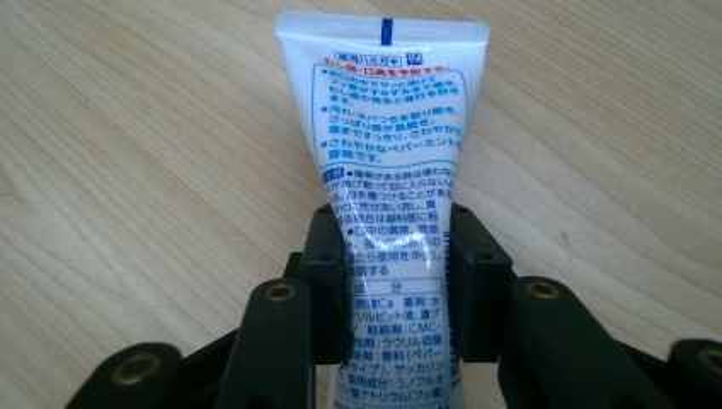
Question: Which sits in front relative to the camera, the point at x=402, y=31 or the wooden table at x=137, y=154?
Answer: point at x=402, y=31

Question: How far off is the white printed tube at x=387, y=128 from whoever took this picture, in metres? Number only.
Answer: 0.083

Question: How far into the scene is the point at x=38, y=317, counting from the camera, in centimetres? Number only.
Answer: 11.6

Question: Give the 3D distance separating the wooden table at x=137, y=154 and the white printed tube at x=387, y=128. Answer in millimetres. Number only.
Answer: 95

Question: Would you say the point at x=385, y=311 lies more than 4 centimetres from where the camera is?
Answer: Yes

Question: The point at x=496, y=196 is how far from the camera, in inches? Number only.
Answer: 5.1

